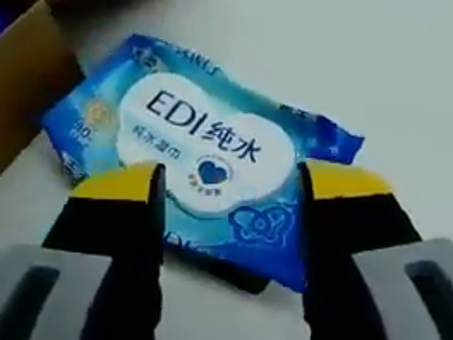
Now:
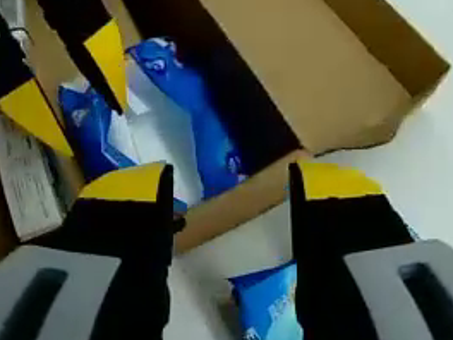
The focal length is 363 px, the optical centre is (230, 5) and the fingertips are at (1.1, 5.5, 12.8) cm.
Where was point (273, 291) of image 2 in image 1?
[68, 115]
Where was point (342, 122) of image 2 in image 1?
out of view
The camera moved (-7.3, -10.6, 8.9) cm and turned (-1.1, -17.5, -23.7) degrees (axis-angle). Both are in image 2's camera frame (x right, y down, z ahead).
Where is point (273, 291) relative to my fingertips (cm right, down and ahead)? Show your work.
In image 1: (68, 115)
Lens distortion: too large to triangulate
Depth by eye ≈ 13.4 cm
Right of the camera ≈ 2.1 cm
Down from the camera ≈ 13.8 cm
Offset = (right, down, depth) - fingertips = (2.1, 13.8, 13.4) - (1.1, 5.5, 12.8) = (1.0, 8.3, 0.6) cm
Would the fingertips close on that exact spot? no
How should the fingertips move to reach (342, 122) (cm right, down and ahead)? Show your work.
In image 1: out of view, so can't triangulate
Depth by eye ≈ 18.1 cm
Right of the camera ≈ 6.0 cm
Down from the camera ≈ 6.3 cm
Offset = (right, down, depth) - fingertips = (6.0, 6.3, 18.1) - (1.1, 5.5, 12.8) = (4.9, 0.8, 5.3) cm
Would the fingertips close on that exact spot? no
